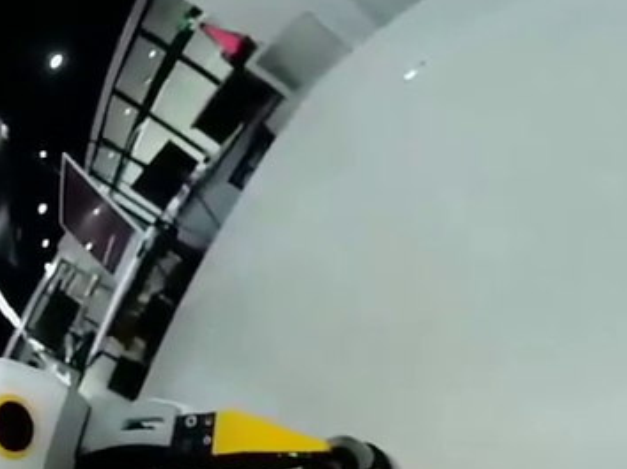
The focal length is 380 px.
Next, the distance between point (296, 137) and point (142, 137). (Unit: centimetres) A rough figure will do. 412 cm
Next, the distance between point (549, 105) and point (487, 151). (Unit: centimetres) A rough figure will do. 5 cm
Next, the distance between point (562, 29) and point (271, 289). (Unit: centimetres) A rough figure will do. 35 cm
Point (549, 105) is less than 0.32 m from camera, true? yes
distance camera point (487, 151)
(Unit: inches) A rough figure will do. 8 in
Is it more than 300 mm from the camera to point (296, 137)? yes
